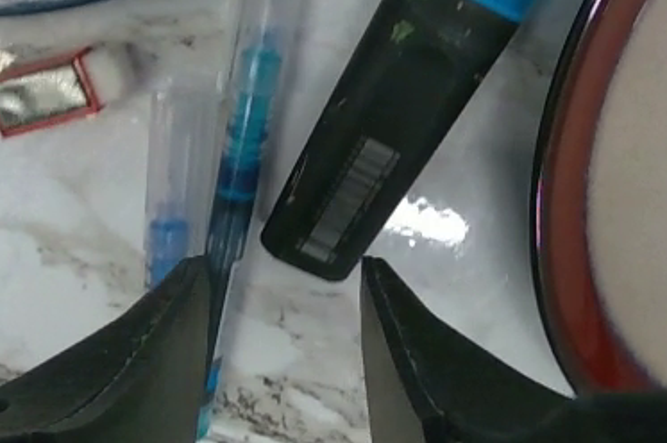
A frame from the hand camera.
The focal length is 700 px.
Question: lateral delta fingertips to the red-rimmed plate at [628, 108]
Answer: 74 mm right

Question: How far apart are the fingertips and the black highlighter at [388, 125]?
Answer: 39 mm

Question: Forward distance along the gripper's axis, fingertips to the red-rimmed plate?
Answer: 28 mm

